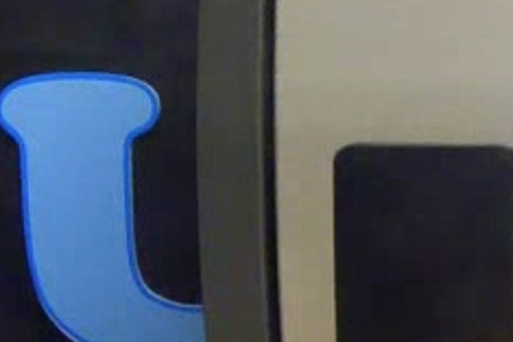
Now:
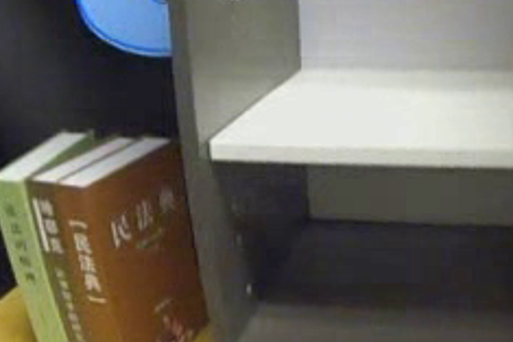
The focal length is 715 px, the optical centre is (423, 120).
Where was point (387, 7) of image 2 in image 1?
hidden
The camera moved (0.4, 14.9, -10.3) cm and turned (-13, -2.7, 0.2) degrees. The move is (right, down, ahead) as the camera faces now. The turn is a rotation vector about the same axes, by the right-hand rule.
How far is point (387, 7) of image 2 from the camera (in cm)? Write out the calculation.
Match in image 1: hidden, so can't triangulate
Estimated depth ≈ 74.1 cm
